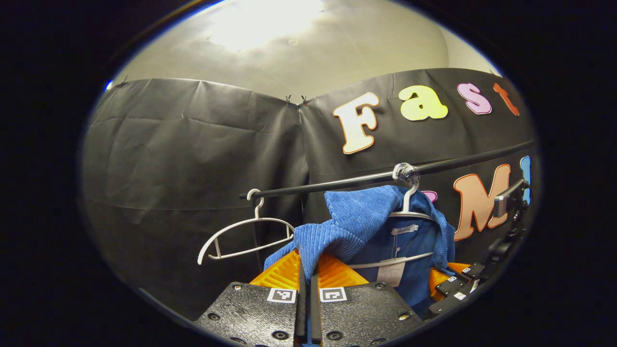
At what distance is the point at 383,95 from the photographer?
59.8 centimetres

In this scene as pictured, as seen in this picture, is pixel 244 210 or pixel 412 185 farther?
pixel 244 210

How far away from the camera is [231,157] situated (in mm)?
547

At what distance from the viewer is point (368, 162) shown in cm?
62.4

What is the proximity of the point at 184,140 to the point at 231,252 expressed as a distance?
1.617 ft

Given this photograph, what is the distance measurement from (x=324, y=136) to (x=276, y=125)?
0.266 m

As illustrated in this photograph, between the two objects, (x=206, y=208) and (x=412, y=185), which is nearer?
(x=412, y=185)

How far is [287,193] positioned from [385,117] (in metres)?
0.584

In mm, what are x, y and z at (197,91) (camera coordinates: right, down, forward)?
(-537, -466, 489)

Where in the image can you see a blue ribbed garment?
[356,219]

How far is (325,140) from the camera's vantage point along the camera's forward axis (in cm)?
79.5

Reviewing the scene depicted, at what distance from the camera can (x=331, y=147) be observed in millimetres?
762

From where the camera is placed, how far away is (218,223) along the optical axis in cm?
43.6

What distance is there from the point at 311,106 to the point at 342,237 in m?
0.979

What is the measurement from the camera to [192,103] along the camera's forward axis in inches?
18.29

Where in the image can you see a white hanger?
[408, 213]

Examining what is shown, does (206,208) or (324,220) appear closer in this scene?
(206,208)

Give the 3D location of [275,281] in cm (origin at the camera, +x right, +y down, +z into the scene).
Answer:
(-2.0, 7.5, 7.3)

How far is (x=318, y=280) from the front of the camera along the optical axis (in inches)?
3.01

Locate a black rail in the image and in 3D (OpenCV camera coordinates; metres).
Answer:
(337, 183), at (0.053, 0.015, 0.269)
